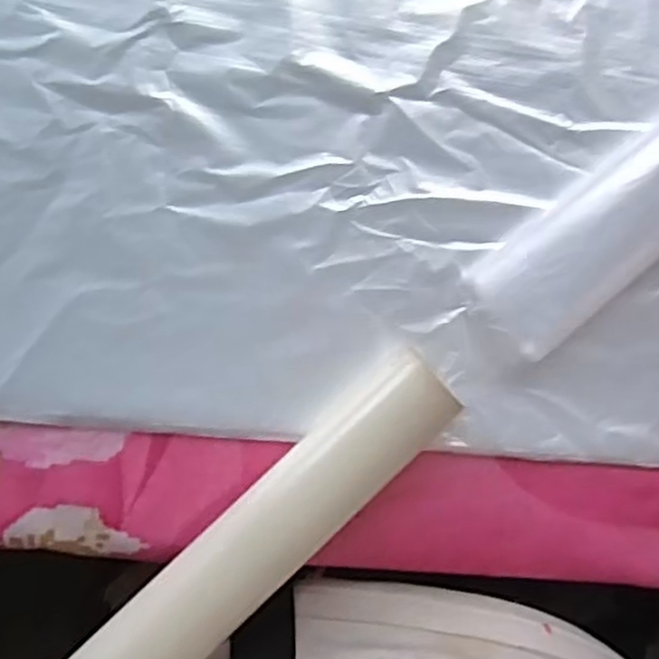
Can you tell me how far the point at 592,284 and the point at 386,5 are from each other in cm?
16.4

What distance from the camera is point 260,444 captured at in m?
0.35

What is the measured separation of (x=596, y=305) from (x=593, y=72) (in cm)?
11.5

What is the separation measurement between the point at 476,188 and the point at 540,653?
0.23 meters

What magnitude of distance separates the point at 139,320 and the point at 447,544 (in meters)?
0.18

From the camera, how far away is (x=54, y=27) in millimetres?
326

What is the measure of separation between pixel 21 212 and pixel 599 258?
0.860ft

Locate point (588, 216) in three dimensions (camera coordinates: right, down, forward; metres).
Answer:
(0.119, -0.052, 0.306)

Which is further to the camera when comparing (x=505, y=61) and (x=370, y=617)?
(x=370, y=617)

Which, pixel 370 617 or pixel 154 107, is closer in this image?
pixel 154 107

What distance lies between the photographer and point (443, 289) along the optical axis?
336 mm

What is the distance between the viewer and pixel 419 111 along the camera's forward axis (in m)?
0.33

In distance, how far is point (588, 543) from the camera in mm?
348

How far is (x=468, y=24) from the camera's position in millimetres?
324

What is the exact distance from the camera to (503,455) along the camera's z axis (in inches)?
13.44

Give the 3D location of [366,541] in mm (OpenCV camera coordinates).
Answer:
(20, 98, 349)

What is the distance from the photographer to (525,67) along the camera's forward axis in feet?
1.06

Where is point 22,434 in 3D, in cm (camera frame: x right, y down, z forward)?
(-13.4, 4.4, 34.8)

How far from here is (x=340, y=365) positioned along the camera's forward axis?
342 mm

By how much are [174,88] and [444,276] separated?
6.02 inches
